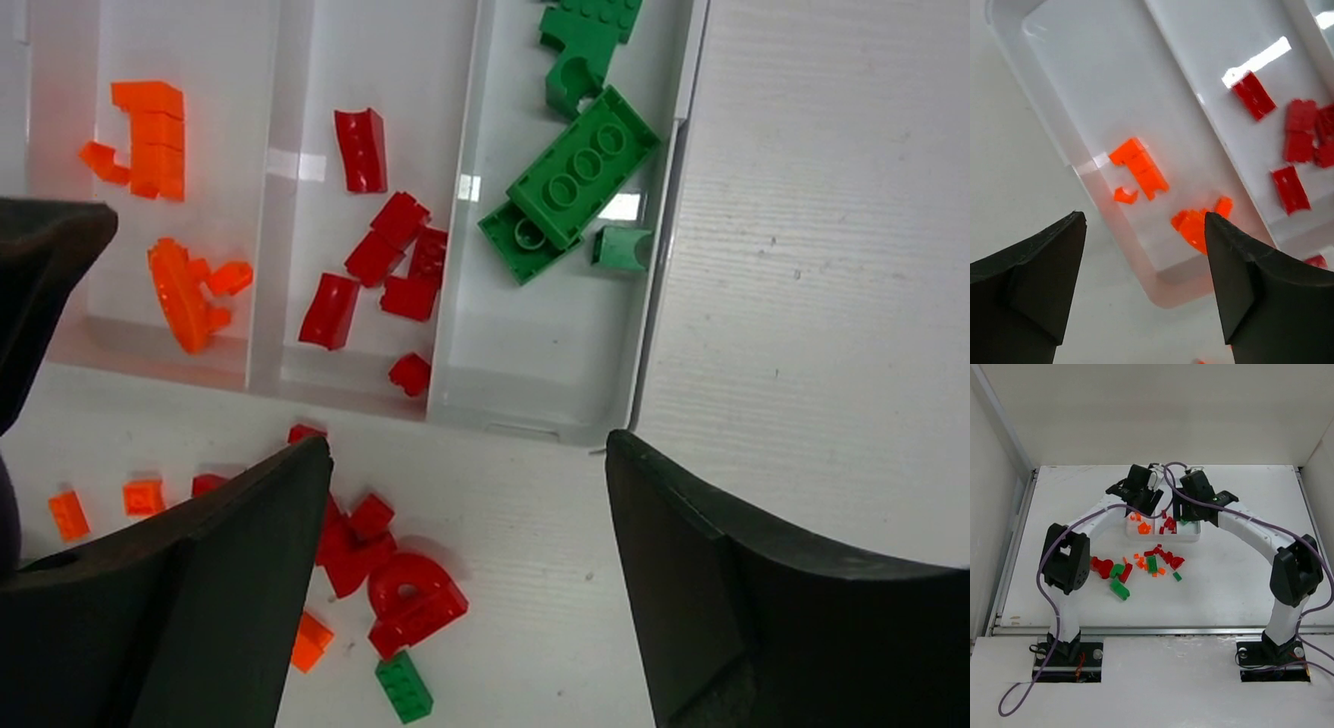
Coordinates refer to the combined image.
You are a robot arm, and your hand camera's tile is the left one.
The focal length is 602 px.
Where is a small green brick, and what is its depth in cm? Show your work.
Pixel: (401, 683)
Opposite edges: (388, 697), (422, 679)
Span in pixels = √((422 - 388)² + (697 - 679)²) = 38 px
Actual span ≈ 1.8 cm
Depth = focal length × actual span / span in pixels = 602 × 1.8 / 38 = 28.5 cm
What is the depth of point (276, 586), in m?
0.11
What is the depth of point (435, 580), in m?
0.28
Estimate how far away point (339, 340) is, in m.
0.28
